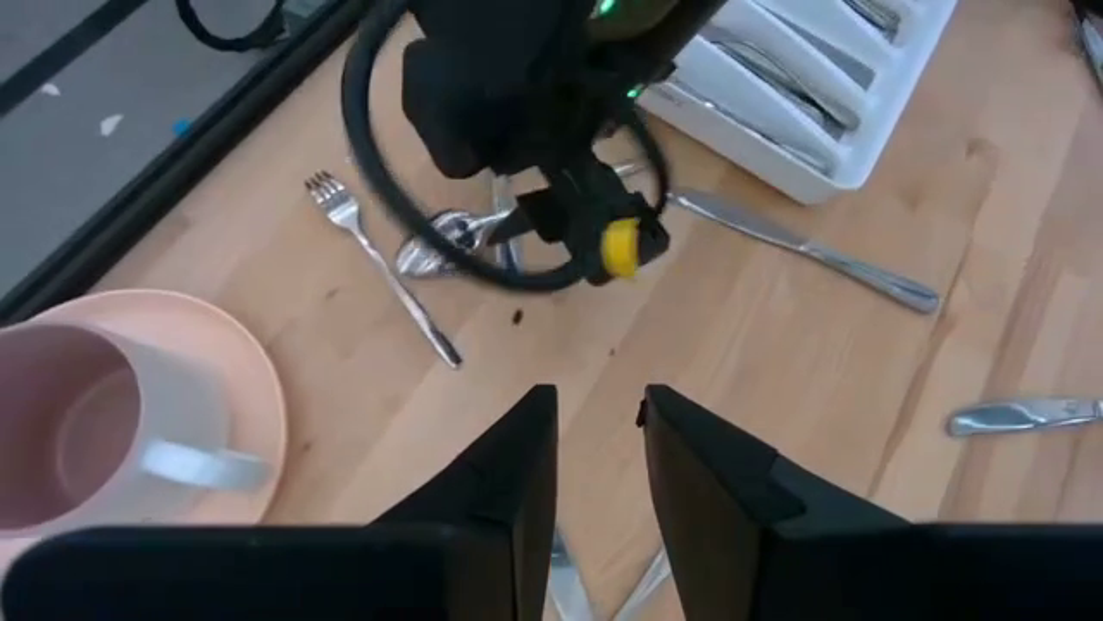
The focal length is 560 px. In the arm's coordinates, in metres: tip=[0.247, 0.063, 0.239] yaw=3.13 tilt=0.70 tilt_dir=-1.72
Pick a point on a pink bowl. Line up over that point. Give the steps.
Pink bowl: at (226, 373)
Where the gripper would land: (525, 483)
Gap right in the picture ≈ -0.182 m
Gap up in the picture ≈ 0.061 m
Picture right, in the arm's axes = (cos(yaw), sin(yaw)) = (cos(3.13), sin(3.13)) = (-1.000, 0.012)
Picture up, in the arm's axes = (-sin(yaw), cos(yaw)) = (-0.012, -1.000)
Move = gap right × picture right + gap up × picture up = -0.182 × (-1.000, 0.012) + 0.061 × (-0.012, -1.000) = (0.181, -0.063) m
Goal = tip + move = (0.247, 0.063) + (0.181, -0.063) = (0.428, 0.000) m
Length of the move = √(0.181² + (-0.063)²) = 0.192 m
Lined up to begin with (within 0.02 m)? 0.192 ≥ 0.02, so no
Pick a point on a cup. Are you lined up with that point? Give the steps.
Cup: at (78, 430)
Where the gripper would land: (525, 483)
Gap right in the picture ≈ -0.251 m
Gap up in the picture ≈ 0.024 m
Picture right, in the arm's axes = (cos(yaw), sin(yaw)) = (cos(3.13), sin(3.13)) = (-1.000, 0.012)
Picture up, in the arm's axes = (-sin(yaw), cos(yaw)) = (-0.012, -1.000)
Move = gap right × picture right + gap up × picture up = -0.251 × (-1.000, 0.012) + 0.024 × (-0.012, -1.000) = (0.251, -0.027) m
Goal = tip + move = (0.247, 0.063) + (0.251, -0.027) = (0.498, 0.036) m
Length of the move = √(0.251² + (-0.027)²) = 0.252 m
Lined up (within 0.02 m)? 0.252 ≥ 0.02, so no
